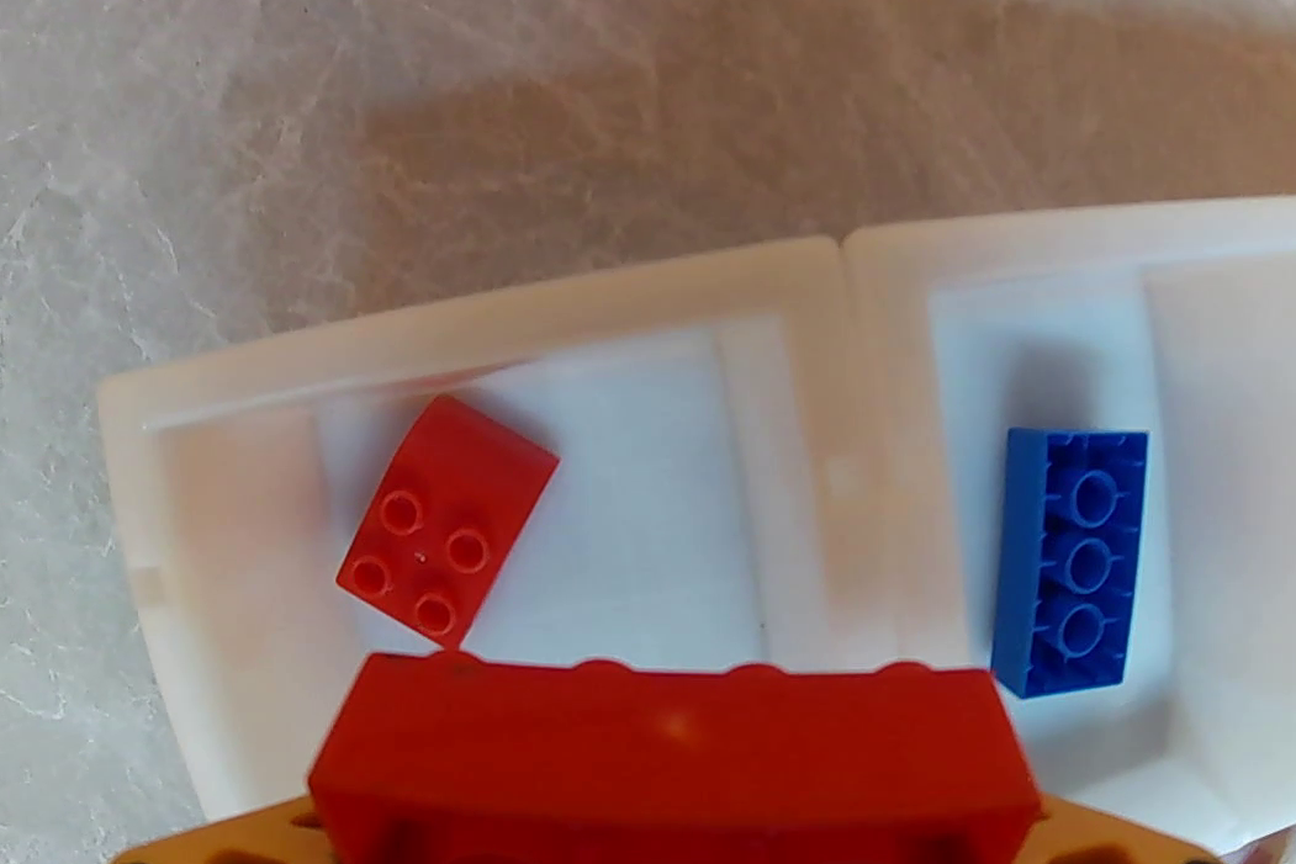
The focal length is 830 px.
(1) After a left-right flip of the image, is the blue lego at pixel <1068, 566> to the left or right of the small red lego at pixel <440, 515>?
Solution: Left.
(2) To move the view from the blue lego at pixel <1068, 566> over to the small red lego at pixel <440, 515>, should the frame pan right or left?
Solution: Left.
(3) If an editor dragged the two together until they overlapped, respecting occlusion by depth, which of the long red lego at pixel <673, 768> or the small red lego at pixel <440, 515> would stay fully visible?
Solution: The long red lego.
